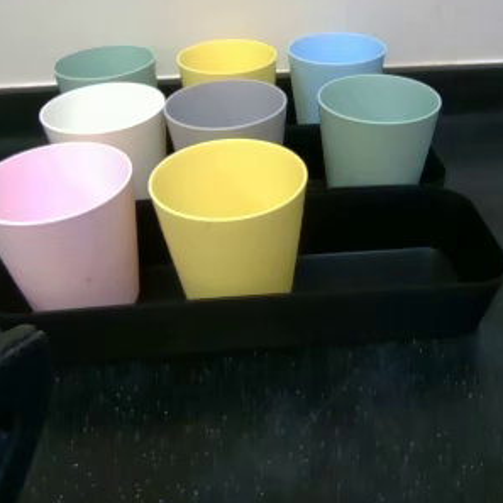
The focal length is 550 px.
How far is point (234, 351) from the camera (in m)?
0.284
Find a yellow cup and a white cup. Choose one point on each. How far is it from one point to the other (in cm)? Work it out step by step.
Yellow cup: pixel (229, 183), depth ≈ 30.5 cm
White cup: pixel (109, 114), depth ≈ 36.6 cm
Difference in the image plane ≈ 9.9 cm
Depth difference = 36.6 - 30.5 = 6.1 cm
Distance = sqrt(difference in the image plane^2 + depth difference^2) = sqrt(9.9^2 + 6.1^2) = 11.6 cm
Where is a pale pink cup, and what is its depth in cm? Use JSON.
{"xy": [51, 198], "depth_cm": 29.9}
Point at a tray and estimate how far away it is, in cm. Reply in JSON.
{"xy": [402, 258], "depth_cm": 34.5}
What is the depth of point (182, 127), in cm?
32.0
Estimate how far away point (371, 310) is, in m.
0.272
